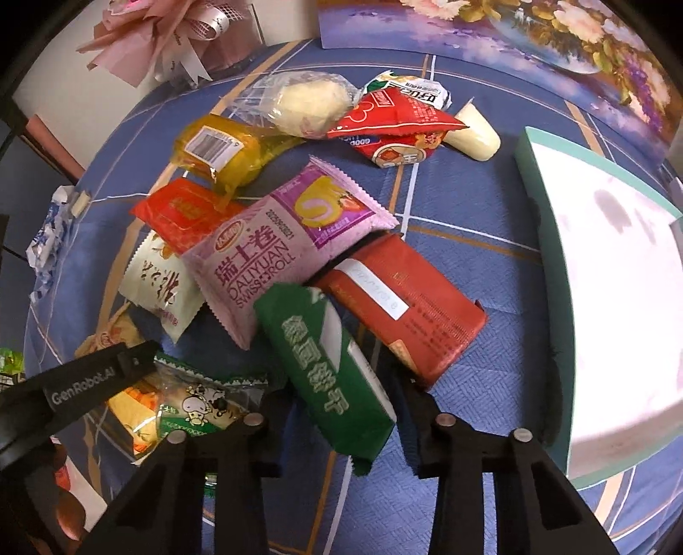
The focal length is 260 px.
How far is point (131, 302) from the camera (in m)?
0.143
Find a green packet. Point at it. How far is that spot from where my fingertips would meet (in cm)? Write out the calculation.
Where the fingertips would meet: pixel (347, 372), depth ~ 12.9 cm
Green packet: pixel (329, 372), depth ~ 8.2 cm
Forward = object depth - fingertip depth = 8.2 - 12.9 = -4.7 cm
Right of the fingertips ~ -0.6 cm
Down from the fingertips ~ -1.3 cm
Total distance = sqrt(forward**2 + right**2 + down**2) = sqrt((-4.7)**2 + (-0.6)**2 + (-1.3)**2) = 4.9 cm
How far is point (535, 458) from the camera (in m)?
0.050
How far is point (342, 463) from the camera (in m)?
0.112
